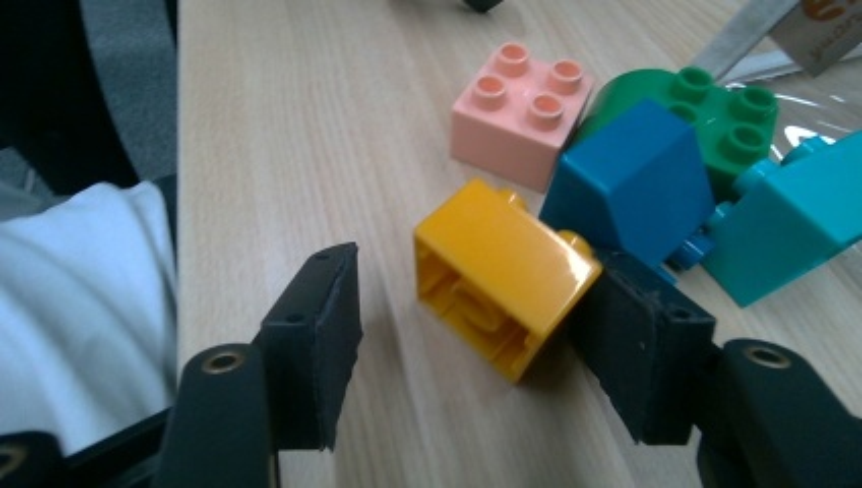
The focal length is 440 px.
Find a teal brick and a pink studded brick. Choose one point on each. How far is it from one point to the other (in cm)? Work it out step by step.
Teal brick: at (799, 216), depth ≈ 8.9 cm
Pink studded brick: at (523, 112), depth ≈ 11.9 cm
Offset across the image ≈ 5.8 cm
Depth offset = 11.9 - 8.9 = 3.0 cm
Straight-line distance = √(offset across the image² + depth offset²) = √(5.8² + 3.0²) = 6.5 cm
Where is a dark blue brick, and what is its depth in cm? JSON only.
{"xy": [633, 184], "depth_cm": 9.2}
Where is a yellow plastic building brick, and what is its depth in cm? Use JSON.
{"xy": [503, 275], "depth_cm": 7.5}
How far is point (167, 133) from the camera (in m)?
0.926
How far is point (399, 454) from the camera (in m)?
0.094
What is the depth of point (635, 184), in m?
0.092
